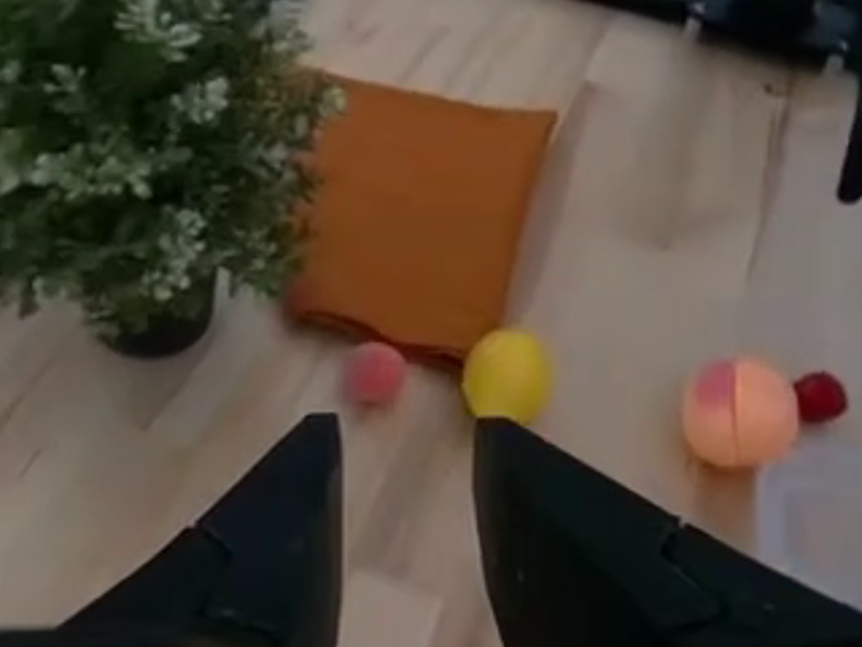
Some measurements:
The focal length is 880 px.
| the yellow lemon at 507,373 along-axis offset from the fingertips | 28.4 cm. |
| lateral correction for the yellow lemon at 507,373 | Right. |
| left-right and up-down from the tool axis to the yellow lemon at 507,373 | Right: 7.2 cm, then down: 11.2 cm. |
